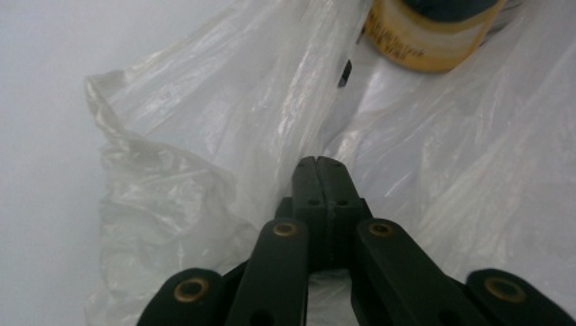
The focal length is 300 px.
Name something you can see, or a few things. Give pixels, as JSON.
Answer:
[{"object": "film", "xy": [224, 156]}]

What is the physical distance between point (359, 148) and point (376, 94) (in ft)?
0.109

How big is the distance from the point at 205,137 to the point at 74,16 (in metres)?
0.102

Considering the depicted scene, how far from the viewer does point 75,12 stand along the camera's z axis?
161 millimetres

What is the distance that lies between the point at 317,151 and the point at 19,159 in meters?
0.139

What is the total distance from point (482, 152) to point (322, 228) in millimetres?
113

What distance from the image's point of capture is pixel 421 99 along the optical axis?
157mm

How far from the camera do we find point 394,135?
15.2cm

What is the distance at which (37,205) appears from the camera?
129mm

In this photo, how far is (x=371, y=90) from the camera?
15.8cm

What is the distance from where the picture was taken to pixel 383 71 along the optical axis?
0.158 m

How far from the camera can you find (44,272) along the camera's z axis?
12.1 cm

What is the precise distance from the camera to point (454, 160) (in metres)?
0.145

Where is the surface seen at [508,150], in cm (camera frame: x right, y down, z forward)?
(11.1, -0.7, 14.7)

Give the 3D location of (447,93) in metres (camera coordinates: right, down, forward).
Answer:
(0.086, -0.038, 0.159)
